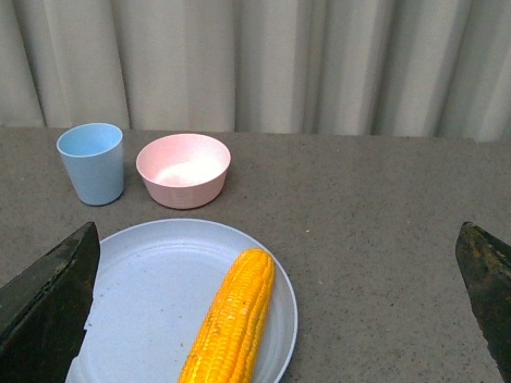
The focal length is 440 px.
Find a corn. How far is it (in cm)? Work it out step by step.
Position in the image: (231, 320)
Endpoints: (206, 316), (263, 335)
Size in pixels = √((263 - 206)² + (335 - 316)²) = 60 px
Physical size ≈ 4.9 cm
Depth = focal length · physical size / size in pixels = 440 · 4.9 / 60 = 35.9 cm
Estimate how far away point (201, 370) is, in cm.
31.0
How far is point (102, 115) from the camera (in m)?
0.70
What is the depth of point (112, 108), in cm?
69.5
